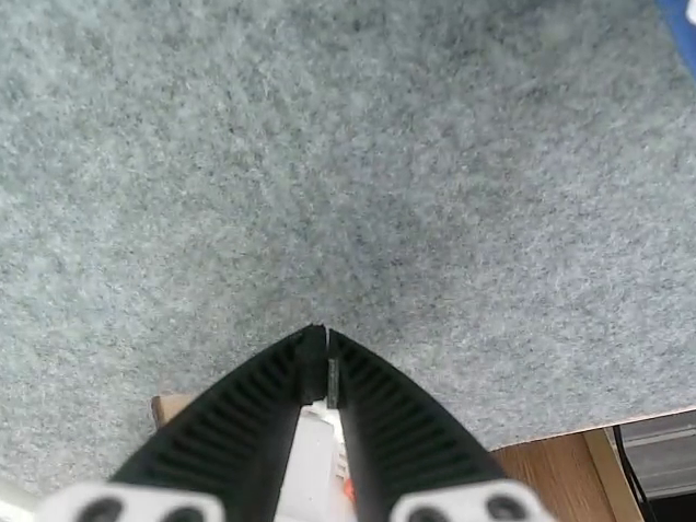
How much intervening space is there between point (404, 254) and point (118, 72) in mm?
121

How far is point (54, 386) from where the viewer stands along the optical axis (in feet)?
0.86

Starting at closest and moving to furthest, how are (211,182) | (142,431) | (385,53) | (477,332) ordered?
(385,53) → (211,182) → (477,332) → (142,431)

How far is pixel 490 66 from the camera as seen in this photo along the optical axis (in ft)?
0.52

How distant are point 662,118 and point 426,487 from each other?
149 mm

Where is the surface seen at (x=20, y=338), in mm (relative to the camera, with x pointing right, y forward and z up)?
(-160, 246, -38)

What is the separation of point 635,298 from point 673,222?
0.117 feet

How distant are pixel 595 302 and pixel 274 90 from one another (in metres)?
0.15

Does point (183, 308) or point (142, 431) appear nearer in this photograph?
point (183, 308)

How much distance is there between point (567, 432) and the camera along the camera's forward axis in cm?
25.0

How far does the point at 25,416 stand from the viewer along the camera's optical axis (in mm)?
275

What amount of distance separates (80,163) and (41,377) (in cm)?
13.4

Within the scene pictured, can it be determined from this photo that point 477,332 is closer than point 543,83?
No

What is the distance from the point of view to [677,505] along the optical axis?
1.47 m

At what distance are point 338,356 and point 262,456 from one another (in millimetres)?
36

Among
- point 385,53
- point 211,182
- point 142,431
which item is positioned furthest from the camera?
point 142,431

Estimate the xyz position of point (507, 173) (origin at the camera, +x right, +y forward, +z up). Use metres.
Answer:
(0.057, 0.177, 0.032)

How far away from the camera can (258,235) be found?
0.647ft

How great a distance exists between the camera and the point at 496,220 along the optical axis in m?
0.19

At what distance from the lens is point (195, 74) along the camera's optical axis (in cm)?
16.7

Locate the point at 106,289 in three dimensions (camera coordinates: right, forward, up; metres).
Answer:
(-0.105, 0.217, -0.012)

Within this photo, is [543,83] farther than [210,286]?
No

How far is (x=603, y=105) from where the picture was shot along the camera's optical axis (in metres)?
0.16
